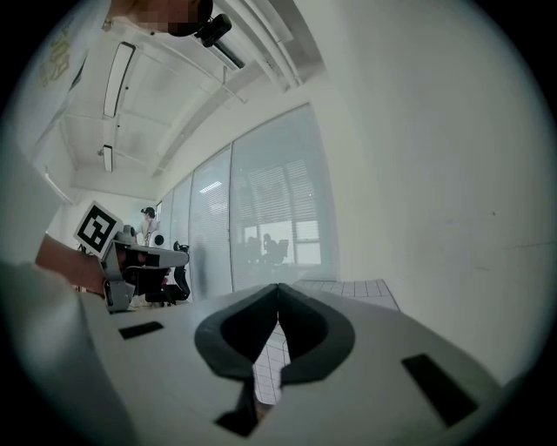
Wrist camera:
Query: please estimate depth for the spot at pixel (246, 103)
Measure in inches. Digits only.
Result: 61
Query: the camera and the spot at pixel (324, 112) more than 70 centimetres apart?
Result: yes
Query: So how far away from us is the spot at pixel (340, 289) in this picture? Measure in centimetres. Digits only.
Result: 64
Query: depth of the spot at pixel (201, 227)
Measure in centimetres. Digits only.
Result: 171
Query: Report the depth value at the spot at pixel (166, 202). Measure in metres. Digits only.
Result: 2.78
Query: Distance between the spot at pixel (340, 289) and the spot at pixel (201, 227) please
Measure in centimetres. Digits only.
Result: 182
